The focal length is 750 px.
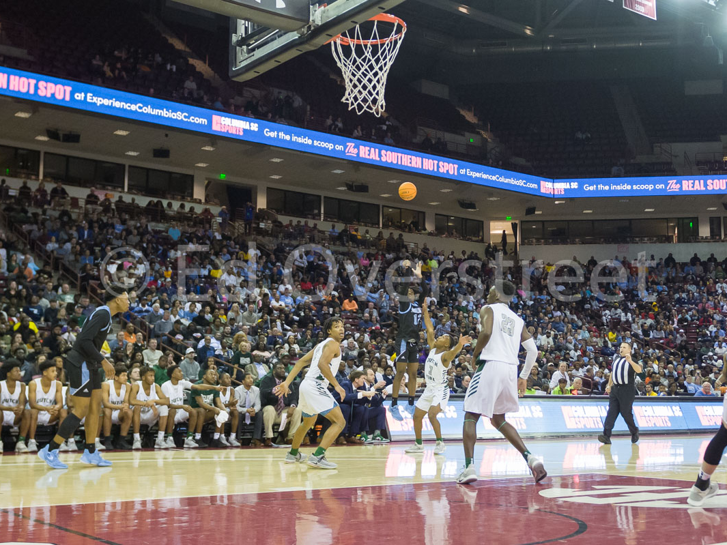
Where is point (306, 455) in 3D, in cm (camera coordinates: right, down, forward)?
(-83, 267, 1100)

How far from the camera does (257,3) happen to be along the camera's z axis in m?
7.54

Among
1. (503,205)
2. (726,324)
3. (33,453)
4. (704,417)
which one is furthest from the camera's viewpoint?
(503,205)

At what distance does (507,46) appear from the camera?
123ft

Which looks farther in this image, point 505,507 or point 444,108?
point 444,108

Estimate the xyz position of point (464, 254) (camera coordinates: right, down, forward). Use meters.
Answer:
(4.59, -0.81, 34.07)

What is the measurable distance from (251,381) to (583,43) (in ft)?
97.5

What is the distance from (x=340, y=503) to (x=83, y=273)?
15.5m

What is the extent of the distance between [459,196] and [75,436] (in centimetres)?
2417

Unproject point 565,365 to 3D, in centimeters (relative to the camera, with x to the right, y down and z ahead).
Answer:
(539, 249, 1993)

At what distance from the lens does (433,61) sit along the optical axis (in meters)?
37.8

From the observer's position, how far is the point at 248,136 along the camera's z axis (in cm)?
2447

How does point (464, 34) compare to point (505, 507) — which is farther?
point (464, 34)

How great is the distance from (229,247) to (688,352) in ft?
57.3

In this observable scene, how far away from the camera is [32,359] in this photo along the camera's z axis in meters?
12.8

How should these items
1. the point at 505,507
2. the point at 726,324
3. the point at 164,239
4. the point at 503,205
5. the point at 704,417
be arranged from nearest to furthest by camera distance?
the point at 505,507 < the point at 704,417 < the point at 164,239 < the point at 726,324 < the point at 503,205

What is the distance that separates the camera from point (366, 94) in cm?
1944

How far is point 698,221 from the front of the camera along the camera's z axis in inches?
1498

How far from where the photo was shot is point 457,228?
3745 centimetres

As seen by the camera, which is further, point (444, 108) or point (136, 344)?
point (444, 108)

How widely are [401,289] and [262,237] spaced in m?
14.7

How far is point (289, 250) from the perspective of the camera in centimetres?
2629

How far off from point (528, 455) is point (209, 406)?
710 centimetres
